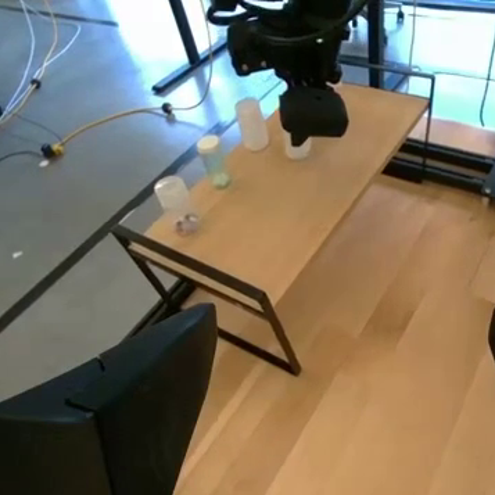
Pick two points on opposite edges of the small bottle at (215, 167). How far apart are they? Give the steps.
Real span ≈ 6.7 cm
Endpoints: (206, 136), (221, 188)
Apparent span = √((221 - 206)² + (188 - 136)²) = 54 px
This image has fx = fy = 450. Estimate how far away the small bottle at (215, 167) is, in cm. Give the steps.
Depth = focal length × real span / apparent span = 450 × 6.7 / 54 = 55.8 cm
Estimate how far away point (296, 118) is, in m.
0.453
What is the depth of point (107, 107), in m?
2.823
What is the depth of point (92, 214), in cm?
214.4
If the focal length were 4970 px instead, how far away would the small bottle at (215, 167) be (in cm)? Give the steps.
Depth = focal length × real span / apparent span = 4970 × 6.7 / 54 = 616.6 cm
